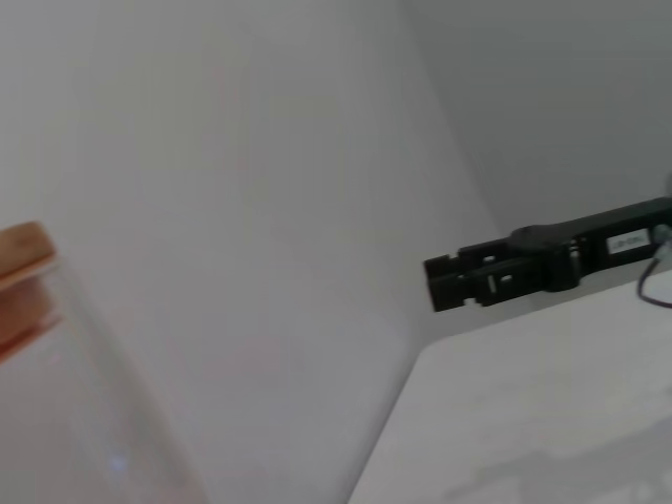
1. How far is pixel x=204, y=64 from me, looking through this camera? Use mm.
566 mm
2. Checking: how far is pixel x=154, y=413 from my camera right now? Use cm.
42.0 cm
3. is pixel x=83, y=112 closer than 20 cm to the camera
no
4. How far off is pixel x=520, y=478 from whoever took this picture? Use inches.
17.2 in
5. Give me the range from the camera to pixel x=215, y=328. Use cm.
48.9 cm
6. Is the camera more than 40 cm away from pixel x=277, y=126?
yes
